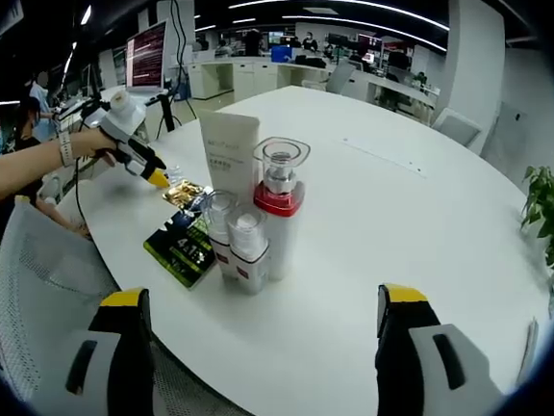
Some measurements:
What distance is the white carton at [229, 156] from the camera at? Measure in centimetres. roughly 15.8 centimetres
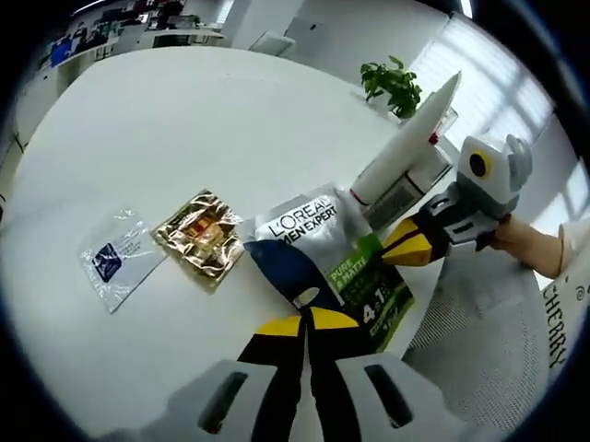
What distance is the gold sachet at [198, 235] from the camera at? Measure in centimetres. roughly 13.0 centimetres
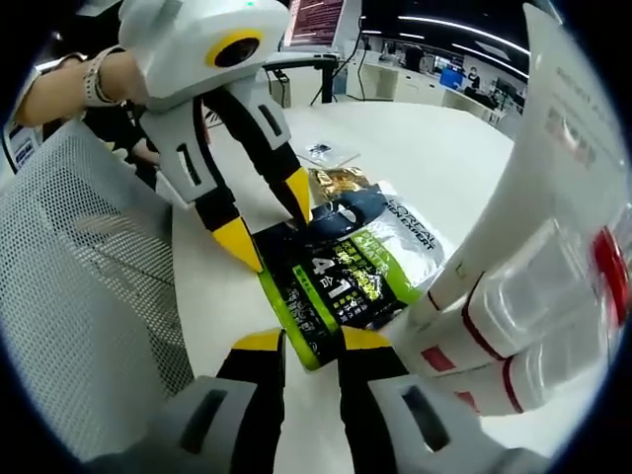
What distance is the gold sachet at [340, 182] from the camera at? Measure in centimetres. roughly 21.7 centimetres
